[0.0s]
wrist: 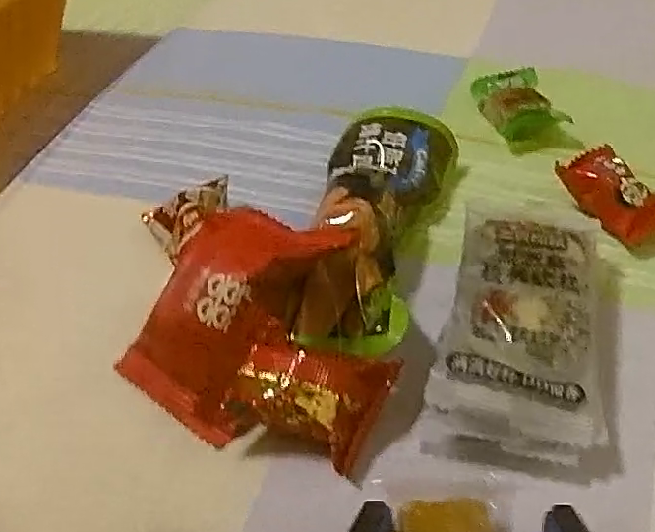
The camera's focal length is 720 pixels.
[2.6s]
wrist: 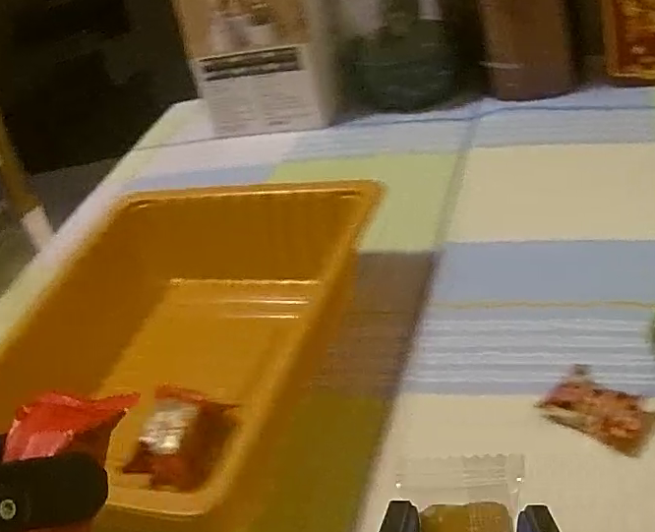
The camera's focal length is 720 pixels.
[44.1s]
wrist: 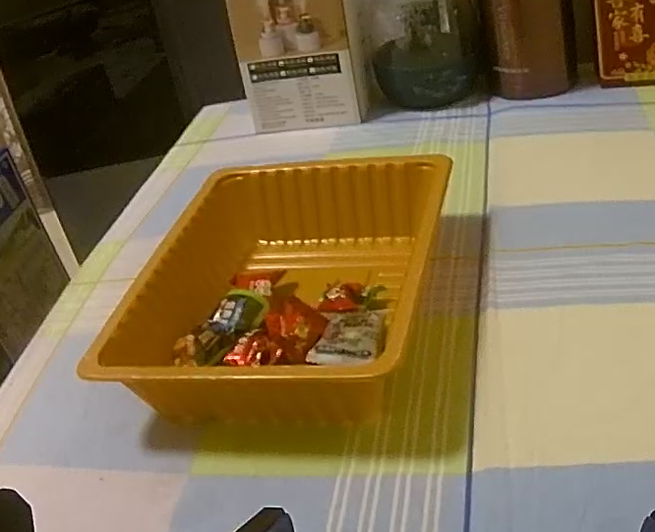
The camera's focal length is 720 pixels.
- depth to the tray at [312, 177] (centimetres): 62.6
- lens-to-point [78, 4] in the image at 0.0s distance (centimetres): 45.8
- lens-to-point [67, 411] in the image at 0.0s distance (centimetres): 20.4
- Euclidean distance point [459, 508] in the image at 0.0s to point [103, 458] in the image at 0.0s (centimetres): 9.8
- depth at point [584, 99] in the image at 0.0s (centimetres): 31.0
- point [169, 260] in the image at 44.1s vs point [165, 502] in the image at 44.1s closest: point [165, 502] in the image at 44.1s
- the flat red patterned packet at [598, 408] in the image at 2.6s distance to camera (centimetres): 33.8
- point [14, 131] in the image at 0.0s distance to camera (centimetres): 33.7
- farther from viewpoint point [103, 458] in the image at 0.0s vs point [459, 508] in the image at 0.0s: point [103, 458] in the image at 0.0s
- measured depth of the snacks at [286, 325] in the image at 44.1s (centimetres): 47.2
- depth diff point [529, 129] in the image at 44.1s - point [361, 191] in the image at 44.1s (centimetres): 12.9
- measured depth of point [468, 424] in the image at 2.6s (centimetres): 37.0
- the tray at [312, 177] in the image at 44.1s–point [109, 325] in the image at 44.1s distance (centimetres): 22.5
